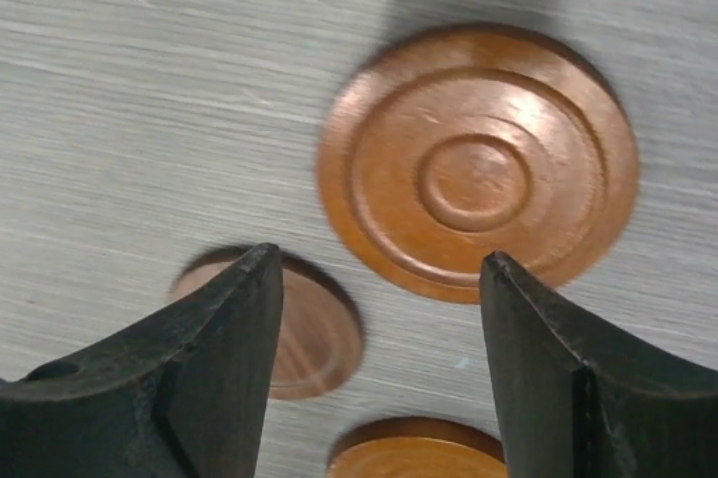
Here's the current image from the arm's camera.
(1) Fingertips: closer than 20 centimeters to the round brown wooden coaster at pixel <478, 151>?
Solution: Yep
